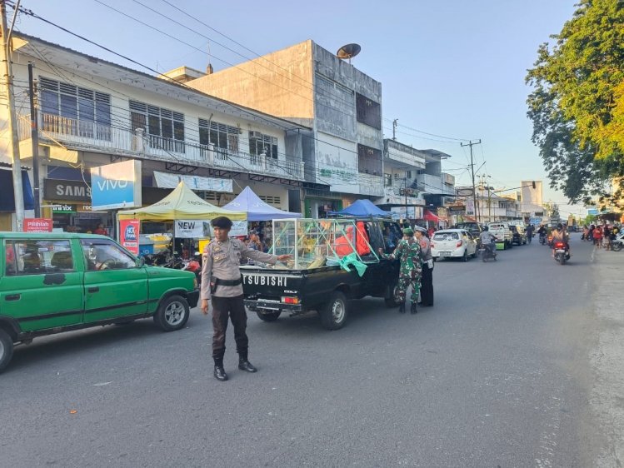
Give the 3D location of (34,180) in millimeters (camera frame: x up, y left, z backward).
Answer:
(1513, 7809, -11869)

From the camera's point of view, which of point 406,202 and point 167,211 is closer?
point 167,211

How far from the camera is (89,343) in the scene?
21.9 ft

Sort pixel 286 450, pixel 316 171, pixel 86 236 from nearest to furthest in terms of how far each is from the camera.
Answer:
pixel 286 450 → pixel 86 236 → pixel 316 171

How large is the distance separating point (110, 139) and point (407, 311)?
543 inches

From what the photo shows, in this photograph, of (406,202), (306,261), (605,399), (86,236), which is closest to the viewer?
(605,399)

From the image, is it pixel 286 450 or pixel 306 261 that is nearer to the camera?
pixel 286 450

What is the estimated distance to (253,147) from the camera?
2429 cm

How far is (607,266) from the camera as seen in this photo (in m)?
17.0

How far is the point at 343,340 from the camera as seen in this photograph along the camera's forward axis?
6511 millimetres

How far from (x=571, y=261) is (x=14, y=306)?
20831 millimetres

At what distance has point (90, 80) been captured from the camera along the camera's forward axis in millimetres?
16542

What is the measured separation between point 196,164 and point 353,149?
15.3 m

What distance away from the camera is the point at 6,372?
5286mm

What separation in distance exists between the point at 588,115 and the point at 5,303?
56.8 feet

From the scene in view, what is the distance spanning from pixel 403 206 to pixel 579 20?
20.8 metres

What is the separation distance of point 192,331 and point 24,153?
11.2m

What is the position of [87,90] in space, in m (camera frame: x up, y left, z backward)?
(5.61, 8.78, -16.46)

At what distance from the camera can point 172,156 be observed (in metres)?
18.7

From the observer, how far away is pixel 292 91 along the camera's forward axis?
2789 cm

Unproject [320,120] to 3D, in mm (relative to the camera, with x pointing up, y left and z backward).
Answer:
(7535, -559, -27906)

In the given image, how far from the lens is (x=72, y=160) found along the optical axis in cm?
1378

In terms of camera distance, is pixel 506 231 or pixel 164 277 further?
pixel 506 231
